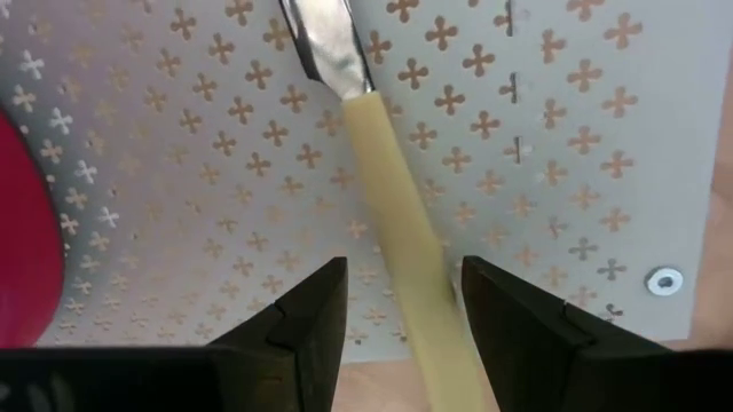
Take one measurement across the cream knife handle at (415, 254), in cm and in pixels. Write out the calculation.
Real size ≈ 1.7 cm
Endpoints: (386, 264), (441, 247)
Apparent size = √((441 − 386)² + (264 − 247)²) = 58 px
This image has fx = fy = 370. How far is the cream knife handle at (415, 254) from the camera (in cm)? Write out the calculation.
Distance = focal length × real size ÷ apparent size = 370 × 1.7 ÷ 58 = 10.8 cm
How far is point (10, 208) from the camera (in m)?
0.095
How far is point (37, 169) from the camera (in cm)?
10.9
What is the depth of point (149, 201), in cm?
11.5
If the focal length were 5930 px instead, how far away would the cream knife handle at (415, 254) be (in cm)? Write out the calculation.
Distance = focal length × real size ÷ apparent size = 5930 × 1.7 ÷ 58 = 173.8 cm
